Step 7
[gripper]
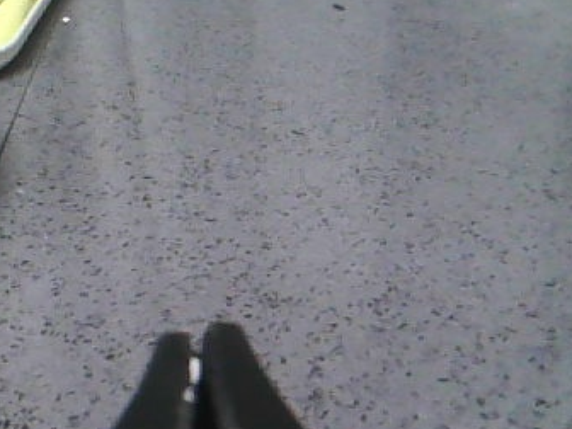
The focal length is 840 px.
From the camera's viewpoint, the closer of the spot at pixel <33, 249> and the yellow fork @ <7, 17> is the spot at pixel <33, 249>.
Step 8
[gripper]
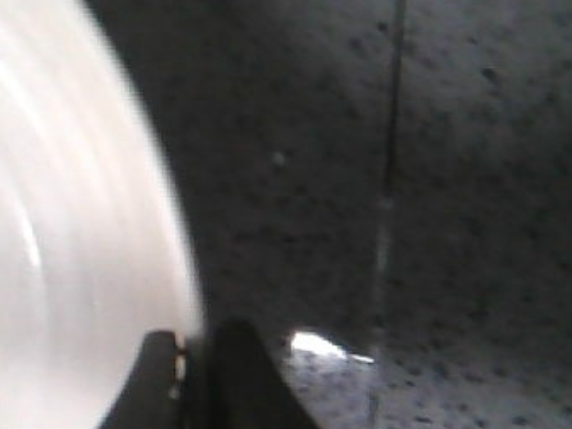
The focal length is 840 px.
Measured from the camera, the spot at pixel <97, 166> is 15 cm away.
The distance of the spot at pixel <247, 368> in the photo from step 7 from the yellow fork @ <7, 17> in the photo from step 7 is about 39 cm.
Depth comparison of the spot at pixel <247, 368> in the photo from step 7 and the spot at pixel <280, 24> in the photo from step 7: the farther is the spot at pixel <280, 24> in the photo from step 7.
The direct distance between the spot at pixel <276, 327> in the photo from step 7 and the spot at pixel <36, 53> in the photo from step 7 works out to 25 cm.
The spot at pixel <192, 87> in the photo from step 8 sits 19 cm from the camera.
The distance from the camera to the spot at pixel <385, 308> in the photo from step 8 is 19 cm.
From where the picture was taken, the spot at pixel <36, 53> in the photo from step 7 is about 42 cm away.
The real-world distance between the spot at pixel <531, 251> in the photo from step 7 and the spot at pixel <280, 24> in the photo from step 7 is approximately 24 cm.
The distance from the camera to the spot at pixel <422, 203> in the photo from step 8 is 18 cm.
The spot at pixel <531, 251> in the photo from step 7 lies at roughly 29 cm from the camera.
